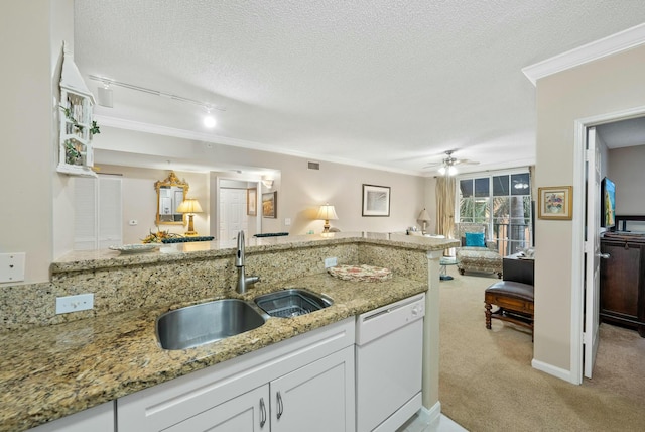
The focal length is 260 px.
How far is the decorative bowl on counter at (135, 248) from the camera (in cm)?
134.6
